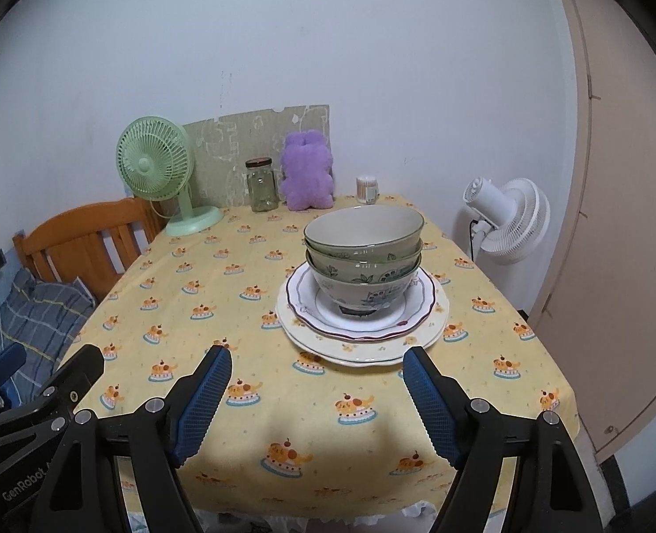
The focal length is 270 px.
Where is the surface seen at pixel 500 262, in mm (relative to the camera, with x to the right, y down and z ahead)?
(532, -19, 717)

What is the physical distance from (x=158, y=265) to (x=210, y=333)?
11.12 inches

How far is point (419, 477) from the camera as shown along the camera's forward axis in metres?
0.17

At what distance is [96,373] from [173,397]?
7.8 centimetres

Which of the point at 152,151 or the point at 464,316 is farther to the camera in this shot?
the point at 152,151

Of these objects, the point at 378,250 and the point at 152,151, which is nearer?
the point at 378,250

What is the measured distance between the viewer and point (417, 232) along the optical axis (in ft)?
0.81

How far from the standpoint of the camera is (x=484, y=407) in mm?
68

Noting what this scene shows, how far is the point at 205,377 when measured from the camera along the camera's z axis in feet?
0.28

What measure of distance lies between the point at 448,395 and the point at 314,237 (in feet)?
0.77

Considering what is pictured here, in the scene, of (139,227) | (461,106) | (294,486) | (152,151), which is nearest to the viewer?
(294,486)

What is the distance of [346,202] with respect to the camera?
2.480ft

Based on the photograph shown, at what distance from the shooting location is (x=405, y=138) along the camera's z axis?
0.74m

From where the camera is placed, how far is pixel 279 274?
17.72 inches

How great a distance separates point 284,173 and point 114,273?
78.9 cm

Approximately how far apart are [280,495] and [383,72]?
911 mm

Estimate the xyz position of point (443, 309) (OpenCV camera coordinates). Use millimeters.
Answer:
(137, 50, 298)

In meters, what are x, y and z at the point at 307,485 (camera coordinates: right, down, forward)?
(-0.015, 0.182, 0.172)

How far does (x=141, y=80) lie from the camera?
0.54 meters

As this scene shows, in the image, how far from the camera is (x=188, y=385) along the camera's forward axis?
0.08 m

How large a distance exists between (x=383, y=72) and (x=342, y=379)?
2.586ft

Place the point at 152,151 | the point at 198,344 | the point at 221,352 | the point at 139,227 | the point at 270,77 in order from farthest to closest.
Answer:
the point at 139,227 > the point at 270,77 > the point at 152,151 > the point at 198,344 > the point at 221,352

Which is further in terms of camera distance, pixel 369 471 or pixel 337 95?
pixel 337 95
